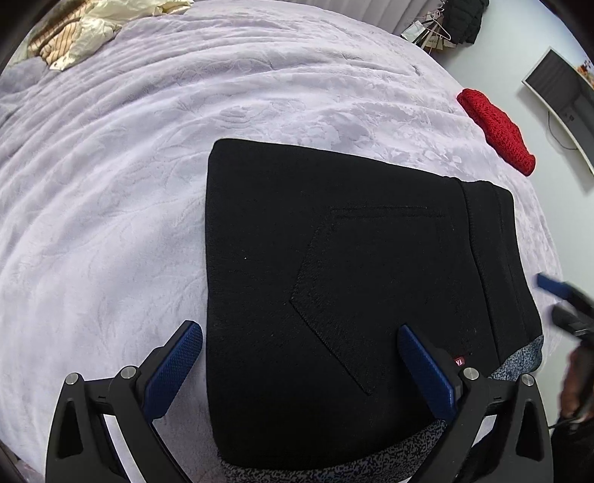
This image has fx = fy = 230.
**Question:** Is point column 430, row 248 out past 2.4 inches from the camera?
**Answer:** Yes

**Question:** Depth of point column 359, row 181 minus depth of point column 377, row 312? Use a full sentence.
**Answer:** Depth-wise, point column 359, row 181 exceeds point column 377, row 312 by 1.2 inches.

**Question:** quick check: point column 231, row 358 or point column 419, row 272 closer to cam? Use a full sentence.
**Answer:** Of point column 419, row 272 and point column 231, row 358, the one nearer the lens is point column 231, row 358.

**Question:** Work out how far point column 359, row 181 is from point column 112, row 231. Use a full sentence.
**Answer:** The direct distance between point column 359, row 181 and point column 112, row 231 works out to 6.8 inches.

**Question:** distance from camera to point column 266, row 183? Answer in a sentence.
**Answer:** The camera's distance to point column 266, row 183 comes out to 5.1 inches.

